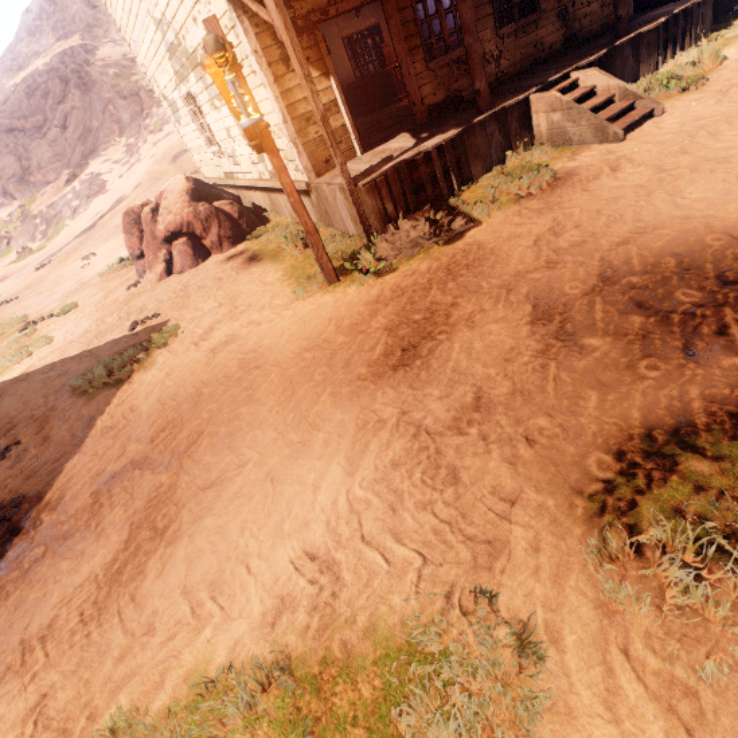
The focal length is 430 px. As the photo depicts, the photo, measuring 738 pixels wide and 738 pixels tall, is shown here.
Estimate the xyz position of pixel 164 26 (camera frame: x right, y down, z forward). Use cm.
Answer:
(-461, -779, 995)

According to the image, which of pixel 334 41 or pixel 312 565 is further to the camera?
pixel 334 41

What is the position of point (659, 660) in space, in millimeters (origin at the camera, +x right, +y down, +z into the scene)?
(1305, 1308, 1872)

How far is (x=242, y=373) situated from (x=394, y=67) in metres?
12.4

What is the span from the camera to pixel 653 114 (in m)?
7.18

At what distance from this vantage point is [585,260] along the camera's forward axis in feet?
15.0

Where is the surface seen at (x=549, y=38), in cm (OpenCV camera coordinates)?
(424, -775, 974)

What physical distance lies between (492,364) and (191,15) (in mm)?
9236

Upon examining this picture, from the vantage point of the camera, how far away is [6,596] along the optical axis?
3.93m

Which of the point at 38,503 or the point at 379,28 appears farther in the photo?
the point at 379,28

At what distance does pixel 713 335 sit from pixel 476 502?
2261mm

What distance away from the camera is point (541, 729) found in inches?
73.6

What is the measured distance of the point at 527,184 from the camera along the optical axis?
262 inches

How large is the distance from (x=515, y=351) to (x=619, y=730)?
2.71 m

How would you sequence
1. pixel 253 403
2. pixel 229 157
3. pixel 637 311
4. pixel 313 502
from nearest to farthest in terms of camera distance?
pixel 313 502, pixel 637 311, pixel 253 403, pixel 229 157

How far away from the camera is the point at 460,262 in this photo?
5651 millimetres

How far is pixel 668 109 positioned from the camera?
7.20 metres

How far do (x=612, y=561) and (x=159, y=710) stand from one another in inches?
107

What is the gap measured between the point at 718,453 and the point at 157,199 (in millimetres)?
12744

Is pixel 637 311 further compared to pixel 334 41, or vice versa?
pixel 334 41

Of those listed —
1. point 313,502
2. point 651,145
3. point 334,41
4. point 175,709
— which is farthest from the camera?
point 334,41

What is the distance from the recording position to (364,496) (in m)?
3.24

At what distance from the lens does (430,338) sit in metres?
4.54
